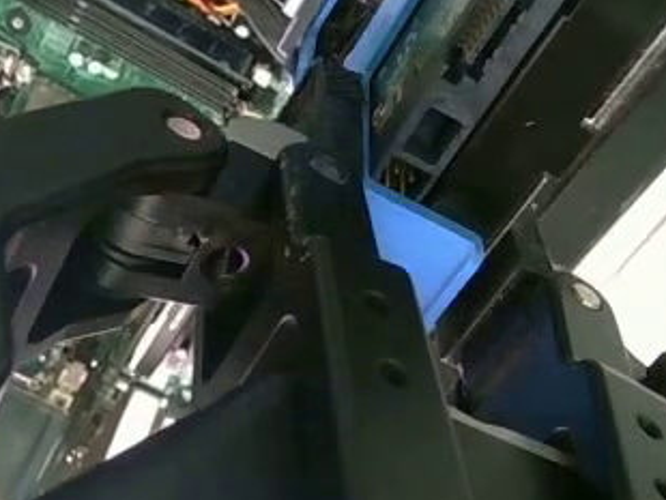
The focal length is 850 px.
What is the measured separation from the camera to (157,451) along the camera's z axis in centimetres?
7.5

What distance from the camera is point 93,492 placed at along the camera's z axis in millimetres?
69

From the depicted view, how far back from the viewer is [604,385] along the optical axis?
0.100 m

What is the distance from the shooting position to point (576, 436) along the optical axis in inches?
3.90

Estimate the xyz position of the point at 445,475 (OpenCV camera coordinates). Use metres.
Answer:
(0.010, 0.020, 0.075)

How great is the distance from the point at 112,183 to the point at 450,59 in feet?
0.347

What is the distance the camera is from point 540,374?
116 millimetres

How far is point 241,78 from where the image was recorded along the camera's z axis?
36.2 cm

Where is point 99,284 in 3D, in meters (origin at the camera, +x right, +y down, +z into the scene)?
(-0.029, 0.004, 0.108)

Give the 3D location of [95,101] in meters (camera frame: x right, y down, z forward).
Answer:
(-0.030, -0.019, 0.107)

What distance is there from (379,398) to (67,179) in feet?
0.137

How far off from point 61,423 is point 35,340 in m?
0.366

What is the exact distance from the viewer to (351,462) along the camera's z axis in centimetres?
7.2

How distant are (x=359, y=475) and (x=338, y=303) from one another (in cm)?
2.3

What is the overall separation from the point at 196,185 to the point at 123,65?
0.295 meters

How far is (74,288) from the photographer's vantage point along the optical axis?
4.18 inches

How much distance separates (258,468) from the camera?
0.077 meters

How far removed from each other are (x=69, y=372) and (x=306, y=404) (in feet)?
1.328
